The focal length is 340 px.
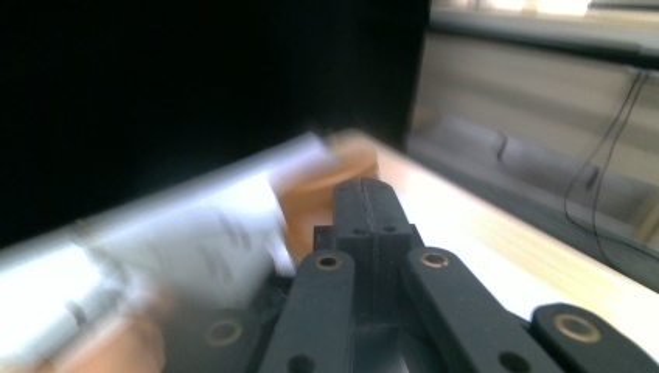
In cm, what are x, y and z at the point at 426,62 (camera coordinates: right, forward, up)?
(46.3, 159.8, 58.4)

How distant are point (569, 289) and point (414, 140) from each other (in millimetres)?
1720

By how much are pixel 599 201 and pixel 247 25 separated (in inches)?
63.76

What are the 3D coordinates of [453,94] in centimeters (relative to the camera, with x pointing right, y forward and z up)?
(57.8, 157.0, 42.9)

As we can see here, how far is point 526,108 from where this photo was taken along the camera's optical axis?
136.2cm

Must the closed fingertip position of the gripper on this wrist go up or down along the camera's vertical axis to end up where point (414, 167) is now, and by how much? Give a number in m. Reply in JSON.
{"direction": "up", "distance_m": 0.040}

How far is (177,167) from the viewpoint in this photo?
903 millimetres

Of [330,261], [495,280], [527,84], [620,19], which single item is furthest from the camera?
[527,84]

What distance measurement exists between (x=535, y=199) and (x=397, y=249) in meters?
1.738

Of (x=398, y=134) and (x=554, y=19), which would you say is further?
(x=398, y=134)

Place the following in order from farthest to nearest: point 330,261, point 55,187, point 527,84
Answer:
point 527,84 → point 55,187 → point 330,261

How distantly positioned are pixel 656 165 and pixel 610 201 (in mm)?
387

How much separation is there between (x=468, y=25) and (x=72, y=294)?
3.824ft

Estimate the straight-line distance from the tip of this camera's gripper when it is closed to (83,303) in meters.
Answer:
0.401

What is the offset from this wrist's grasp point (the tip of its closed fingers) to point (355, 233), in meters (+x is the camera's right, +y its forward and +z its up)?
(-0.002, -0.028, -0.005)

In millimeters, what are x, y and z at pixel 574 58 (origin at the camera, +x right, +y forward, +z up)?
(630, 861, 329)

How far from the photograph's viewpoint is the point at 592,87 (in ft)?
3.822

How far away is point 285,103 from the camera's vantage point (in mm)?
1037

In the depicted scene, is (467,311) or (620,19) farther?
(620,19)

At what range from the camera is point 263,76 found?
0.940 meters

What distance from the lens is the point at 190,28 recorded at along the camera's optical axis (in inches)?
29.89

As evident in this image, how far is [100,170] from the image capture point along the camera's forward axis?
2.564ft

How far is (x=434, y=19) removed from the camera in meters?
1.176

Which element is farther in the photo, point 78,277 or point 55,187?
point 55,187

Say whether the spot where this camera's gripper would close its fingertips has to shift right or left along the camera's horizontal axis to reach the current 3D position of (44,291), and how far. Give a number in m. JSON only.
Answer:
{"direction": "left", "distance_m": 0.337}

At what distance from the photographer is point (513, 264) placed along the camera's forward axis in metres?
0.407

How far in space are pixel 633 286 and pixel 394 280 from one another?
17.65 inches
